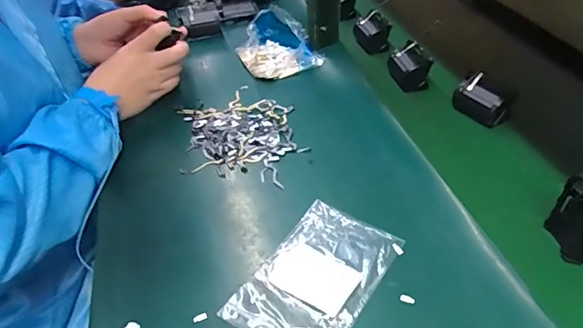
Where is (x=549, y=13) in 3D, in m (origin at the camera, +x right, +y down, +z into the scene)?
(0.621, -0.363, 1.068)

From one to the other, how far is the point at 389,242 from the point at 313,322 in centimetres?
10.9

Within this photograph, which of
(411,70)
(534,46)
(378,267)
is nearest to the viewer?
(378,267)

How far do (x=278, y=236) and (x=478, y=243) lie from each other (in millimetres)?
186

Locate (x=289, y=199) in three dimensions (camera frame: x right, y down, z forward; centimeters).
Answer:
(-0.2, 3.8, 48.2)

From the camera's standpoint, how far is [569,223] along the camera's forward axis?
0.42 meters

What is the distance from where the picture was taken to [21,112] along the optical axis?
486 mm

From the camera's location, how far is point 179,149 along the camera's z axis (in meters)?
0.56

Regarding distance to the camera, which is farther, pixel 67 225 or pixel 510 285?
pixel 67 225

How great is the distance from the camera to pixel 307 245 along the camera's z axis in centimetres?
43.4

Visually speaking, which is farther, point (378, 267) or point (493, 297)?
point (378, 267)

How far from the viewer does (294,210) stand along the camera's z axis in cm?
46.8

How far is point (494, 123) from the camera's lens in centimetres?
55.2

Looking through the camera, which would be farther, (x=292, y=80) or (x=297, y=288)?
(x=292, y=80)

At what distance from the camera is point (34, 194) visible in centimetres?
46.1

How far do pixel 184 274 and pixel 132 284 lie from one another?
4.7 cm

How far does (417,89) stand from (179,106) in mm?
330

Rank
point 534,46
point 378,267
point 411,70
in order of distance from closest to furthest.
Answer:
point 378,267, point 411,70, point 534,46

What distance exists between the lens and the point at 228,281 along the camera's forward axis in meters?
0.41

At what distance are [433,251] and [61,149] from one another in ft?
1.28

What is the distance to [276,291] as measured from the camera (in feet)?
1.31

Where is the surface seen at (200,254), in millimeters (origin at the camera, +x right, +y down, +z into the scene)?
(-87, 86, 438)

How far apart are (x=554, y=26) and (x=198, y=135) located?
3.117 feet
